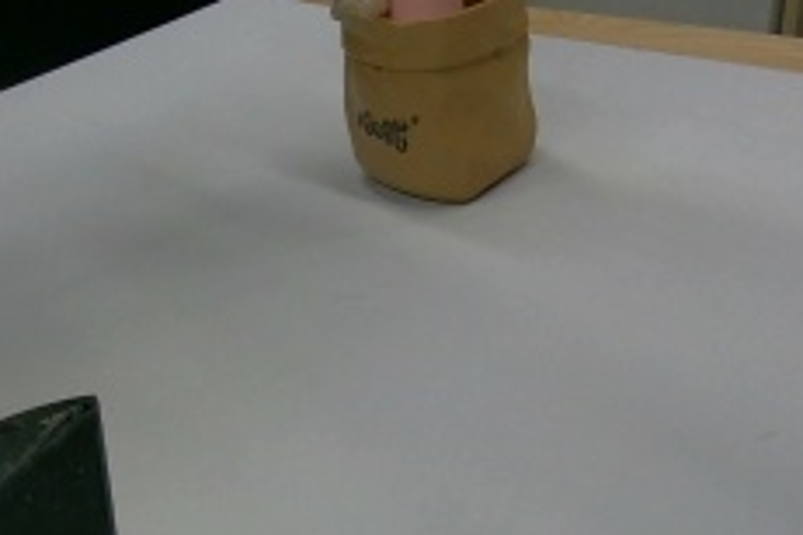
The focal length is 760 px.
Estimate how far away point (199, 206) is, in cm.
36.5
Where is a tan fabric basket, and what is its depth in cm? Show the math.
Pixel: (439, 99)
Edge pixels: (347, 92), (527, 78)
Span in the image = √((527 - 347)² + (92 - 78)²) = 181 px
Real span ≈ 7.5 cm
Depth = focal length × real span / span in the image = 760 × 7.5 / 181 = 31.5 cm
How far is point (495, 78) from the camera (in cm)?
29.5
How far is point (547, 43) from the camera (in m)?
0.454
